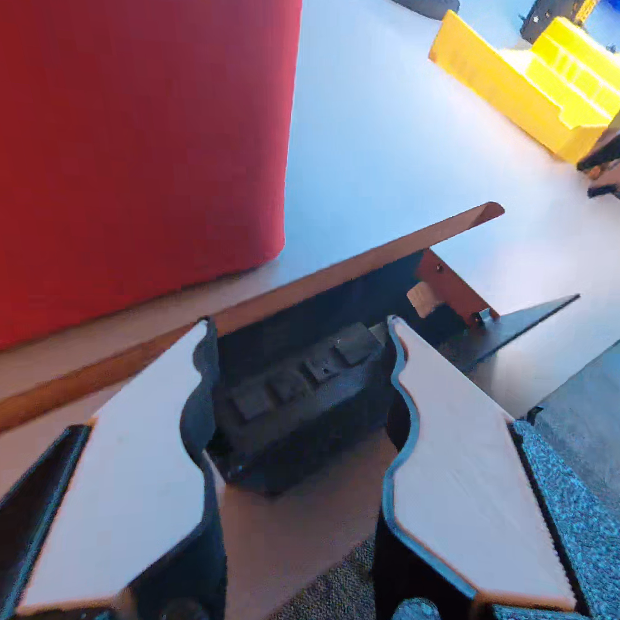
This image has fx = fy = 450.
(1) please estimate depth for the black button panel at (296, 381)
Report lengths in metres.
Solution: Around 0.389 m.
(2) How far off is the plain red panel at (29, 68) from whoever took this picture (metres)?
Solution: 0.169 m or so.
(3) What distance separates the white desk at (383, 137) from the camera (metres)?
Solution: It's about 0.511 m away.
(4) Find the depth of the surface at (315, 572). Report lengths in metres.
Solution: Somewhere near 0.220 m.
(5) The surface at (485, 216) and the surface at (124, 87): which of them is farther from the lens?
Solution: The surface at (485, 216), I'd say.
